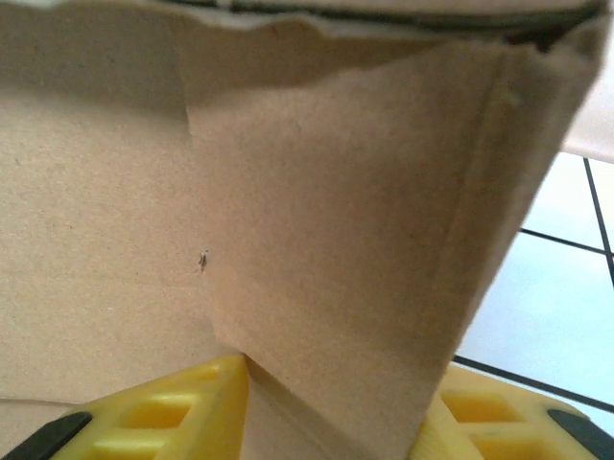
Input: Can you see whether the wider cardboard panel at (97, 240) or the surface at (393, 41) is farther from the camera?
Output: The wider cardboard panel at (97, 240), by depth.
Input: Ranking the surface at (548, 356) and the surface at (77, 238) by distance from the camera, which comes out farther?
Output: It's the surface at (548, 356).
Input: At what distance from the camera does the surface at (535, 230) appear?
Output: Around 0.241 m.
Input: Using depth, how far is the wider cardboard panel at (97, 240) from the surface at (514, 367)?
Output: My estimate is 0.189 m.
